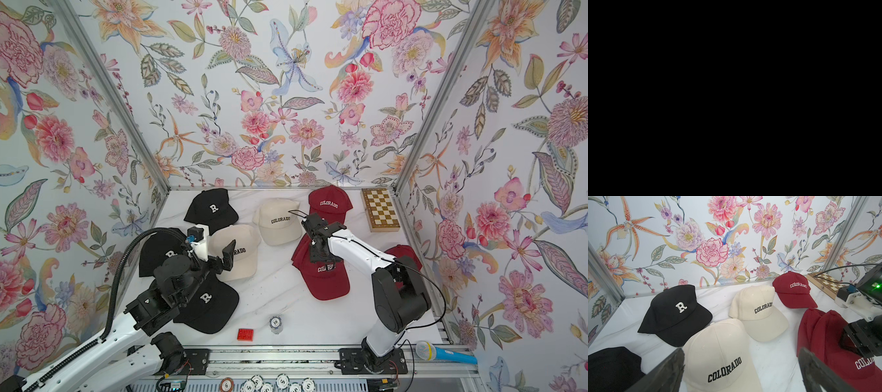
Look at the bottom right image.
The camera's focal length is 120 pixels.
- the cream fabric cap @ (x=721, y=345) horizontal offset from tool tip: left 4.7 cm
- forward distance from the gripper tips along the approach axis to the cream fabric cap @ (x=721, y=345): 11.9 cm
